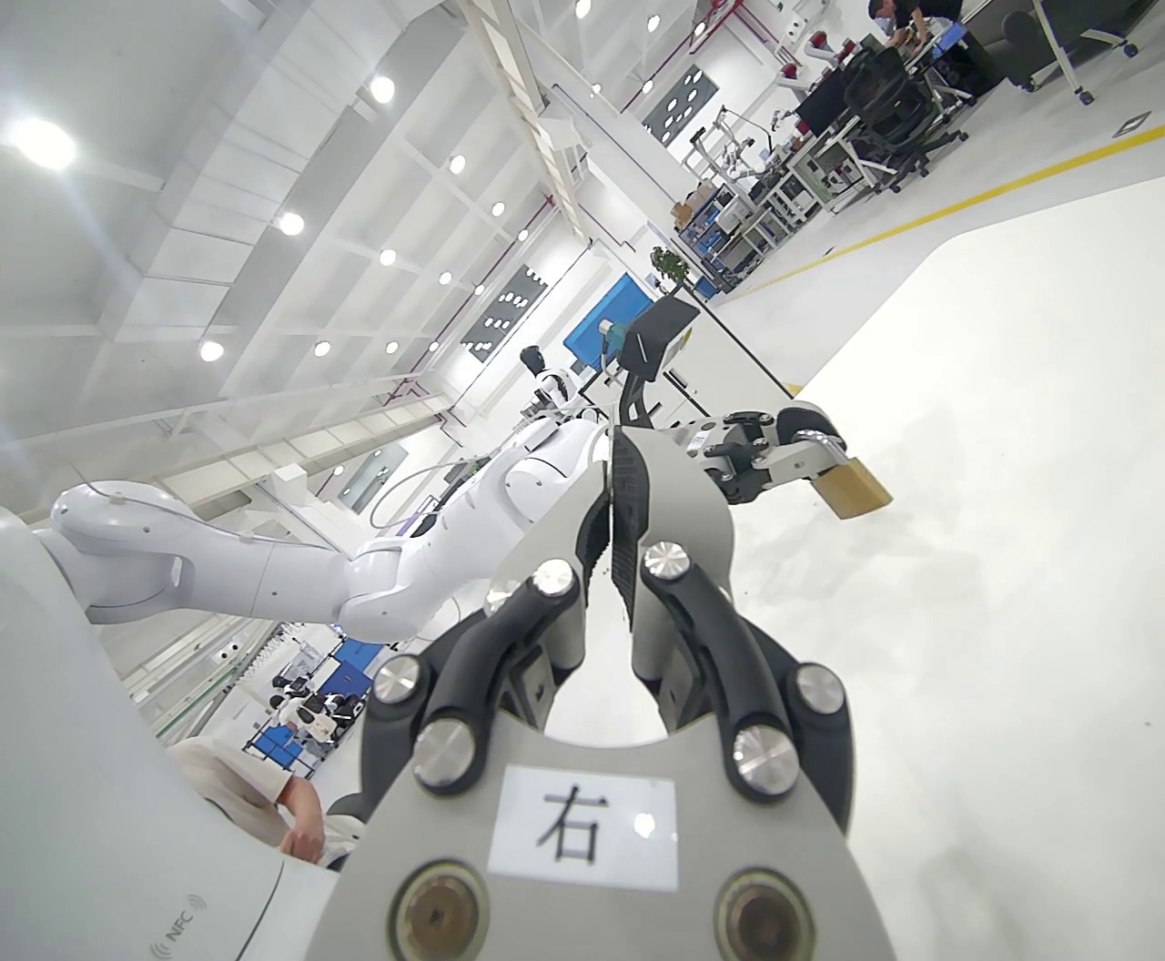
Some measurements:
camera-to-padlock located at (852,490) distance: 28.8cm.
the padlock located at (852,490) grasp width: 3.6cm.
